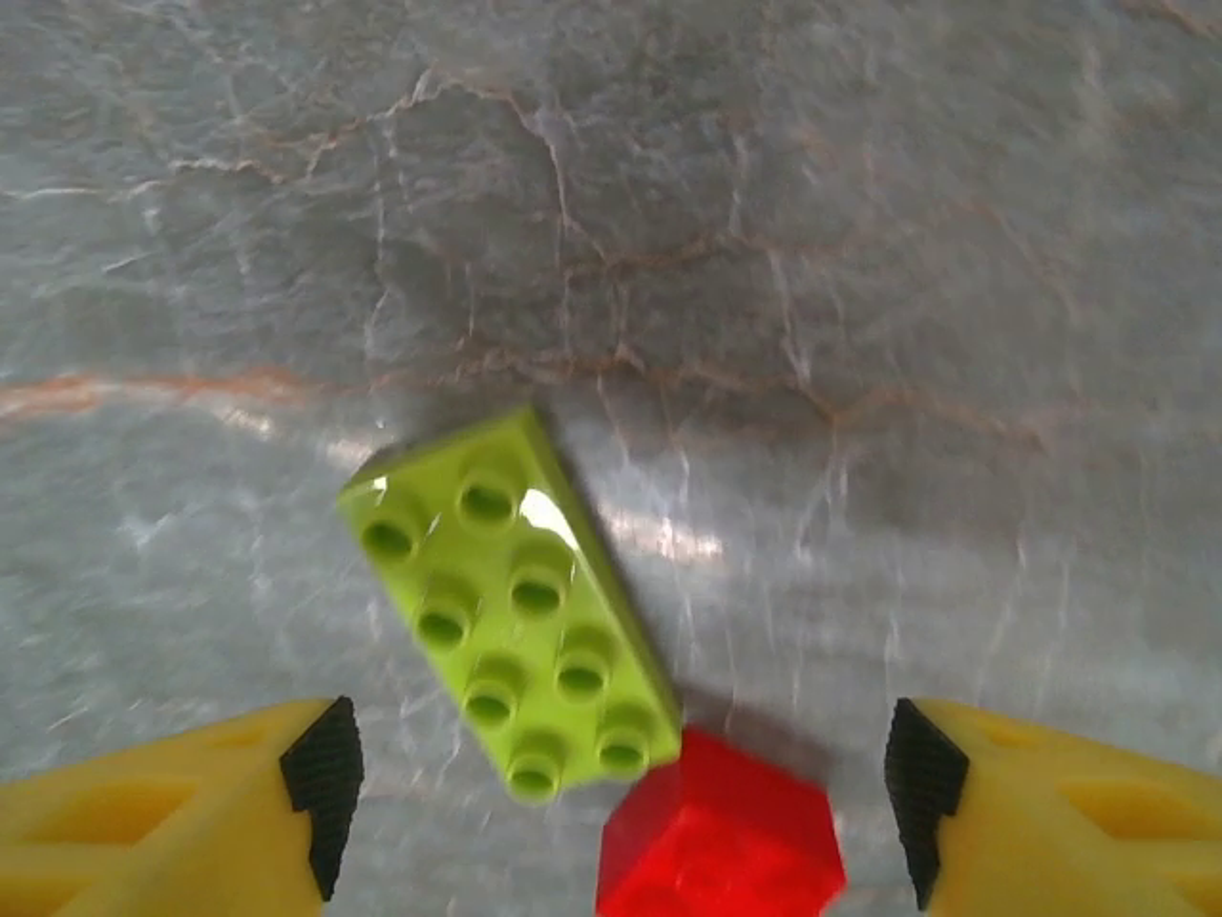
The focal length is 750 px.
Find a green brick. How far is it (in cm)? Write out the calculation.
Pixel: (472, 526)
Endpoints: (430, 657), (609, 563)
Size in pixels = √((609 - 430)² + (657 - 563)²) = 202 px
Actual size ≈ 3.1 cm
Depth = focal length · actual size / size in pixels = 750 · 3.1 / 202 = 11.5 cm
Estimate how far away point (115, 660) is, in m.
0.137
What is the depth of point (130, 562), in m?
0.128
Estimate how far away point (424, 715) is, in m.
0.137
